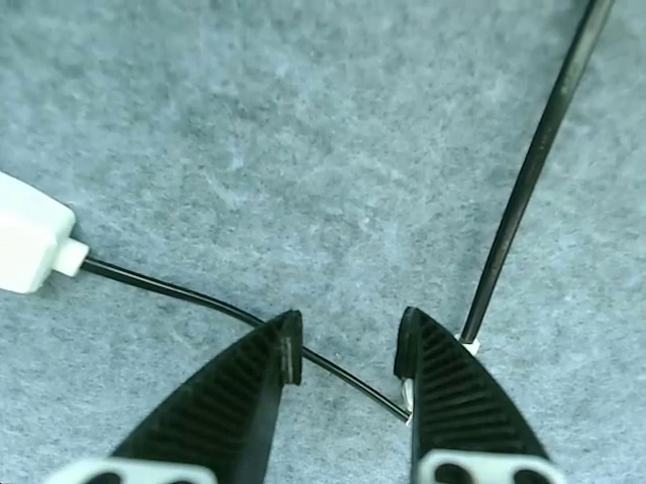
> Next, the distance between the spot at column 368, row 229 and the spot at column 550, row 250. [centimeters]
6.2 centimeters
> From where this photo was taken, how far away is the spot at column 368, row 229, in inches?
5.8 inches
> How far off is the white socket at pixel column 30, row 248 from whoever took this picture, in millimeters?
133 millimeters
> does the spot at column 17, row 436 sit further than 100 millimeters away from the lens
yes
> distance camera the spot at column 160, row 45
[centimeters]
11.8 centimeters
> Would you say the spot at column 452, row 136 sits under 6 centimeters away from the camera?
no
